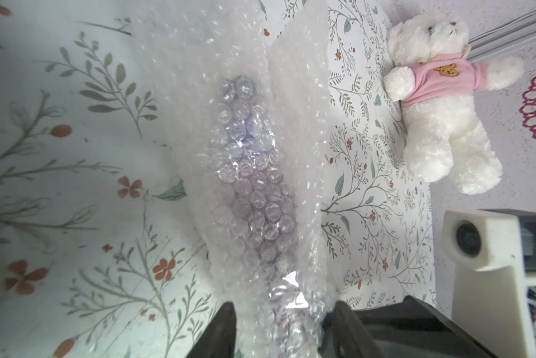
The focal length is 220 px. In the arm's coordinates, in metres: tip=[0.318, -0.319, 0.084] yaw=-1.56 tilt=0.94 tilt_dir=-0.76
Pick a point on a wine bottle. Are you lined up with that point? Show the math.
Wine bottle: pixel (257, 182)
Spot straight below the gripper: (245, 295)
Gap right in the picture ~ 0.001 m
Gap up in the picture ~ 0.056 m
Picture right, in the arm's axes = (cos(yaw), sin(yaw)) = (cos(-1.56), sin(-1.56)) = (0.011, -1.000)
Picture up, in the arm's axes = (-sin(yaw), cos(yaw)) = (1.000, 0.011)
Move = gap right * picture right + gap up * picture up = 0.001 * (0.011, -1.000) + 0.056 * (1.000, 0.011) = (0.056, 0.000) m
Target = tip + move = (0.318, -0.319) + (0.056, 0.000) = (0.374, -0.319) m
Length of the move = sqrt(0.056**2 + 0.000**2) = 0.056 m
Lined up (within 0.02 m)? 0.056 >= 0.02, so no
